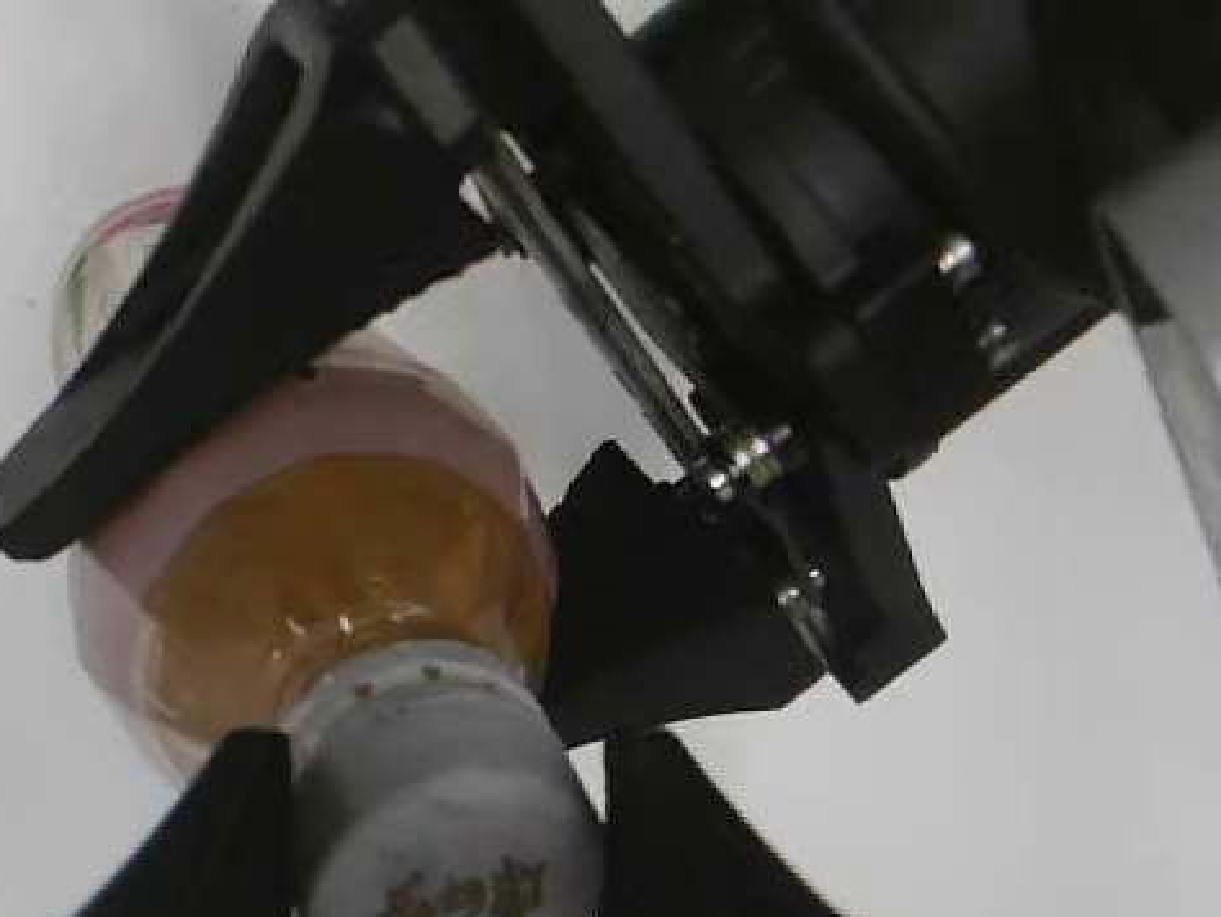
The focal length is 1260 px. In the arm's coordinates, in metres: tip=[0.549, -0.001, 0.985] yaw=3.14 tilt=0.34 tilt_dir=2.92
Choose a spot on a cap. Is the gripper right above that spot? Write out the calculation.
Cap: at (446, 874)
Going straight down, the gripper lands at: (452, 836)
Offset right in the image ≈ -0.004 m
Offset up in the image ≈ 0.004 m
Image right, in the arm's axes = (cos(yaw), sin(yaw)) = (cos(3.14), sin(3.14)) = (-1.000, 0.002)
Image up, in the arm's axes = (-sin(yaw), cos(yaw)) = (-0.002, -1.000)
Move = offset right · image right + offset up · image up = -0.004 · (-1.000, 0.002) + 0.004 · (-0.002, -1.000) = (0.004, -0.004) m
New position = tip + move = (0.549, -0.001) + (0.004, -0.004) = (0.553, -0.005) m
Length of the move = √(0.004² + (-0.004)²) = 0.006 m
Lined up (within 0.02 m)? 0.006 < 0.02, so yes
